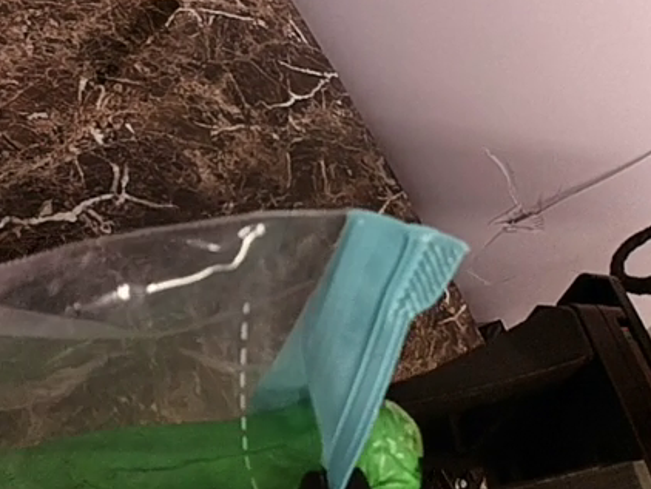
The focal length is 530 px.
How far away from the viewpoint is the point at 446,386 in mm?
123

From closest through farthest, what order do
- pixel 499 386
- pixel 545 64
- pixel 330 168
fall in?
1. pixel 499 386
2. pixel 330 168
3. pixel 545 64

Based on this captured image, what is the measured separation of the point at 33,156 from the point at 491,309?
2.071ft

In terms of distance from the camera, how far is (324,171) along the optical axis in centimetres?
54.2

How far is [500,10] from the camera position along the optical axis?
0.605 meters

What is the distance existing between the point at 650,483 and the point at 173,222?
13.20 inches

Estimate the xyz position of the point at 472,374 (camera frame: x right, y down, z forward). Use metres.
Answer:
(0.036, 0.032, 0.125)

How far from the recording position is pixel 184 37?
1.495 ft

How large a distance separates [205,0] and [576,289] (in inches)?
19.26

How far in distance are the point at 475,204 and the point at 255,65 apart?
35.7 cm

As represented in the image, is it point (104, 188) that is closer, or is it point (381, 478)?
point (381, 478)

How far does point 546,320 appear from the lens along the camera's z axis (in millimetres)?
134

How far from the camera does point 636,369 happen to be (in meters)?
0.122

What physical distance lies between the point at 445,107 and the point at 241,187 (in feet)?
1.196

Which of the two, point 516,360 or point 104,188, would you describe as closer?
point 516,360

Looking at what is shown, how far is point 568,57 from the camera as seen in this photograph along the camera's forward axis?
22.94 inches

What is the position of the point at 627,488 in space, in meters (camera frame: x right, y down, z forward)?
(0.066, 0.055, 0.096)

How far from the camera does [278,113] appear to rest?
0.525 metres

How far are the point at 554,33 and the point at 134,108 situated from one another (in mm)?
504

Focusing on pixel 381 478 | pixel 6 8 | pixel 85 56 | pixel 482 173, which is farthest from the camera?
pixel 482 173

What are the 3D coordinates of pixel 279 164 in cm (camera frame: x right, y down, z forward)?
(-4.3, -7.5, 49.1)

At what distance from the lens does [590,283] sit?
150 mm
